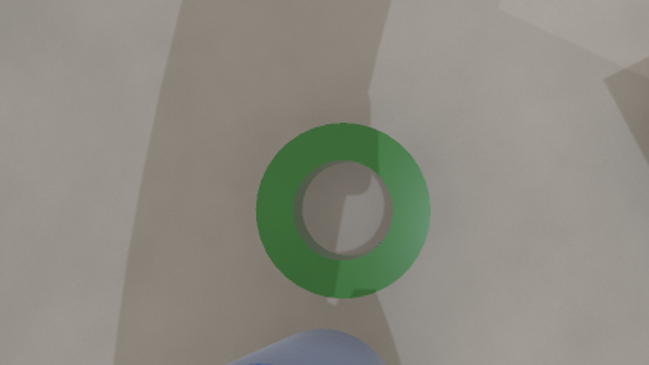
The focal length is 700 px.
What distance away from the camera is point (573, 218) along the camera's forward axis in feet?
0.757

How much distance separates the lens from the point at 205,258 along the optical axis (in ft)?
0.810

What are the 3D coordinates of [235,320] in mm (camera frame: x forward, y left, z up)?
(245, 31, -48)

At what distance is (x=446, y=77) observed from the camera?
237 millimetres

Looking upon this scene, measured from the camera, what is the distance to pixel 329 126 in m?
0.223

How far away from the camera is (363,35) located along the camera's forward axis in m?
0.241

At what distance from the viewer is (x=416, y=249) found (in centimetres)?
21.9

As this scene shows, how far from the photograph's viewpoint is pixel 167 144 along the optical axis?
0.249 metres

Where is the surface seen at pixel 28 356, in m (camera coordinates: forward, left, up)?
(0.255, 0.104, -0.061)

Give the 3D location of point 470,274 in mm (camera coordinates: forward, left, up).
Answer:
(235, -50, -31)

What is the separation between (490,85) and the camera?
0.771ft

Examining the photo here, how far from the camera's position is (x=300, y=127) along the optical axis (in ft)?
0.798

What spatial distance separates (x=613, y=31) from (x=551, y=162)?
1.96 inches
